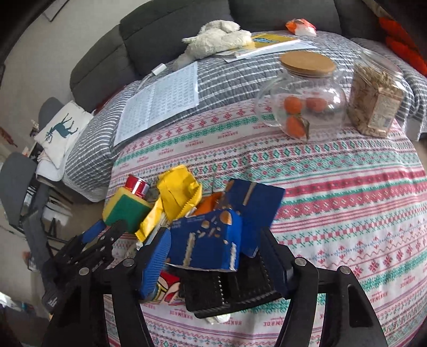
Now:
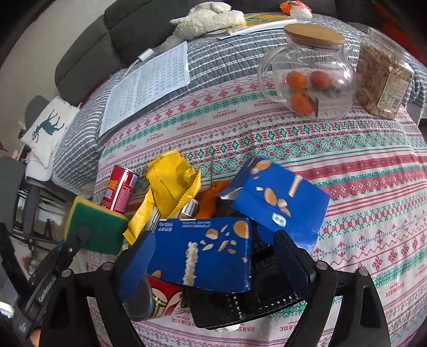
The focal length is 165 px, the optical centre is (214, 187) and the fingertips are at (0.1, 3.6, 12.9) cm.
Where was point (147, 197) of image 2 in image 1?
[157, 204]
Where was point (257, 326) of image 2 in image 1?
[243, 320]
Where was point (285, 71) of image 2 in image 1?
[283, 97]
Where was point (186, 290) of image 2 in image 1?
[183, 283]
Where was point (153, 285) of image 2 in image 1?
[160, 274]
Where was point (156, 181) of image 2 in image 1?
[165, 191]
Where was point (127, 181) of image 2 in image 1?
[139, 189]
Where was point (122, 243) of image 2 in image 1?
[132, 242]
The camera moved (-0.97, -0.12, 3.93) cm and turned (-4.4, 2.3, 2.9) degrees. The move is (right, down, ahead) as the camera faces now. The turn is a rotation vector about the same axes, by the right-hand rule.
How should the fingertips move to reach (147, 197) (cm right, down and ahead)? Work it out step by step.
Same point in image 1: (157, 204)
Lens distortion: small
With the camera's turn undone = (157, 204) rotated by (4.4, -2.3, -2.9) degrees = (150, 194)
Shift in x = 150 - 147 = 3 px, too small to triangulate
Estimated depth ≈ 18.5 cm
Right of the camera ≈ -8.0 cm
Down from the camera ≈ 1.1 cm
From the fingertips = (right, down, depth) - fingertips = (-8.0, 1.1, 18.5) - (0.1, 3.6, 12.9) = (-8.1, -2.5, 5.6) cm
Between the fingers? no
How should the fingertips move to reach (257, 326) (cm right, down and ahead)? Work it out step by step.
Same point in image 1: (243, 320)
Lens distortion: too large to triangulate
Estimated depth ≈ 13.1 cm
Right of the camera ≈ 4.7 cm
Down from the camera ≈ 15.5 cm
From the fingertips = (right, down, depth) - fingertips = (4.7, 15.5, 13.1) - (0.1, 3.6, 12.9) = (4.6, 11.9, 0.2) cm
Between the fingers? no
